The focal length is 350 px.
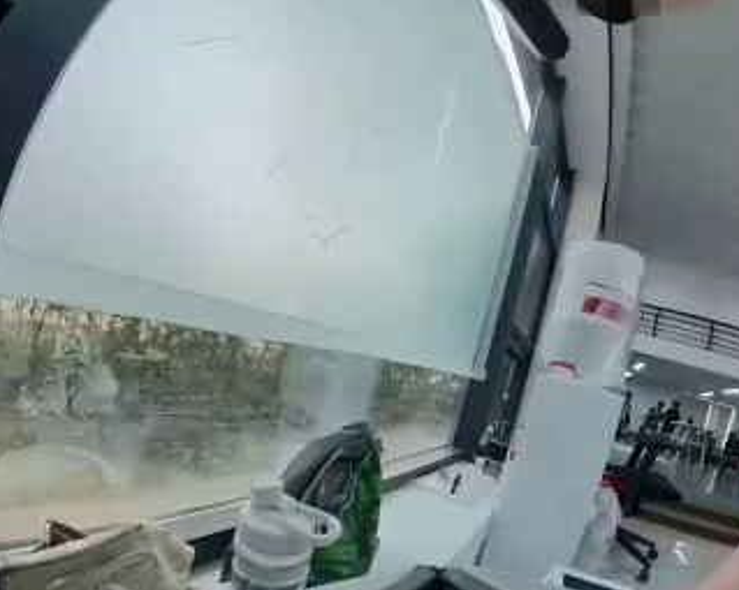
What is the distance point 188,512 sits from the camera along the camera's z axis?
1.655 feet

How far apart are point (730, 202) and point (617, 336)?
319.8cm

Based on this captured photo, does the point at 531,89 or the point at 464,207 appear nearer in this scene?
the point at 464,207

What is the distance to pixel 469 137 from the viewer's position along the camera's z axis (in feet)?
3.865

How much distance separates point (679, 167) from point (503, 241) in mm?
2376

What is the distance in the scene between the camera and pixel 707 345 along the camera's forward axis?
12.081 feet

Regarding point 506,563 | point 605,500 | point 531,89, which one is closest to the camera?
point 506,563

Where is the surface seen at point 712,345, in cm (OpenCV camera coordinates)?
(498.9, 40.7, 368.2)

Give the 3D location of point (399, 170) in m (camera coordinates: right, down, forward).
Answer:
(0.069, -0.316, 0.899)

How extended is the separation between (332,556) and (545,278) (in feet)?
8.492

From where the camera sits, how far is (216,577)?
0.410 meters

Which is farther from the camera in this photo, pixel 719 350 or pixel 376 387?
pixel 719 350

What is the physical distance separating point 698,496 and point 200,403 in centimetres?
442.1

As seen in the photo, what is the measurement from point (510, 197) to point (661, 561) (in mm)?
2482

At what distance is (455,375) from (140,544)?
1346mm

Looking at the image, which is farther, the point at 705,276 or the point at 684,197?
the point at 705,276

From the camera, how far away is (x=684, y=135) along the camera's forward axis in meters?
2.111

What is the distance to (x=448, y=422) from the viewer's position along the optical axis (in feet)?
4.948

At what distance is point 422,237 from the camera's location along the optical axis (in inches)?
40.87

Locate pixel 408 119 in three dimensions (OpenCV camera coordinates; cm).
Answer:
(8.7, -44.9, 88.9)

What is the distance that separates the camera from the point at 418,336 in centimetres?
111.7

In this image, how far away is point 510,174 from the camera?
62.60 inches

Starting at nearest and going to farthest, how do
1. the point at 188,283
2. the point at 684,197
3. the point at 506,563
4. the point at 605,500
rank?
the point at 188,283 → the point at 506,563 → the point at 605,500 → the point at 684,197
